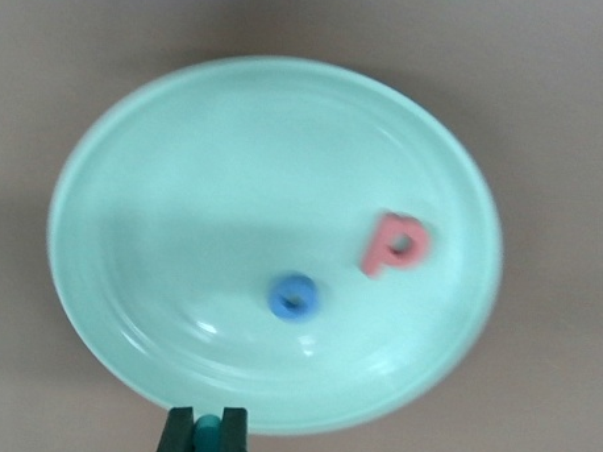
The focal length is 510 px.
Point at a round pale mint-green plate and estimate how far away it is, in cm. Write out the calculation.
Location: (238, 179)
Edge pixels: (58, 182), (492, 304)
Apparent size = sqrt((492 - 58)^2 + (304 - 182)^2) = 451 px
Real size: about 19.3 cm
Distance from the camera = focal length * real size / apparent size = 510 * 19.3 / 451 = 21.8 cm
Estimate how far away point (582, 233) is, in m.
0.234
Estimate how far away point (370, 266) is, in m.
0.242
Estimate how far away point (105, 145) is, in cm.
20.6
